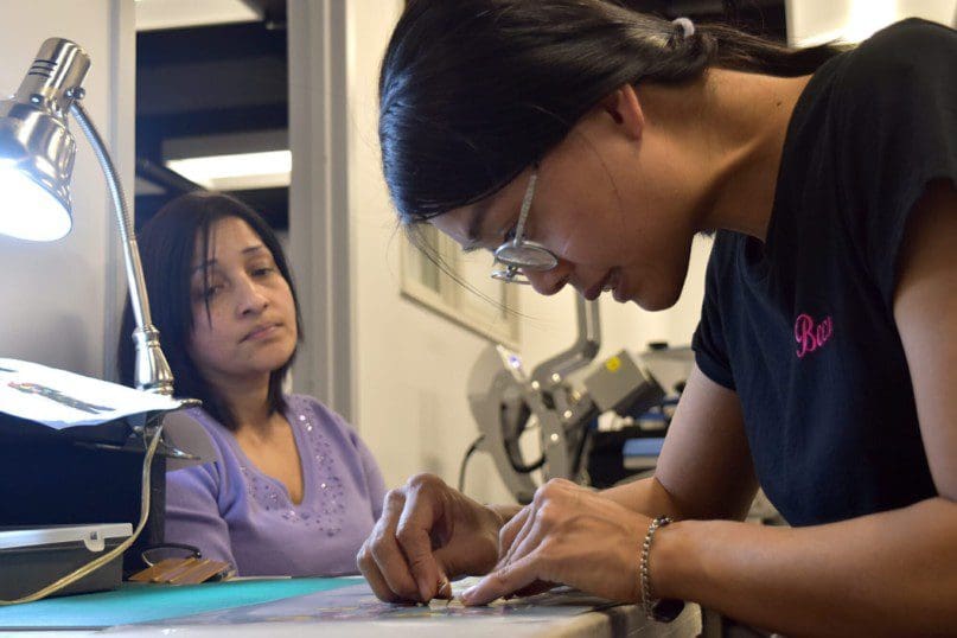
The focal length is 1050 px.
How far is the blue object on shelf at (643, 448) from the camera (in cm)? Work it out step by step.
Opposite edges: (623, 447), (661, 447)
Physical size ≈ 12.0 cm
Size in the image = 661 - 623 = 38 px
Distance from the camera = focal length × physical size / size in the image = 1050 × 12.0 / 38 = 331.6 cm
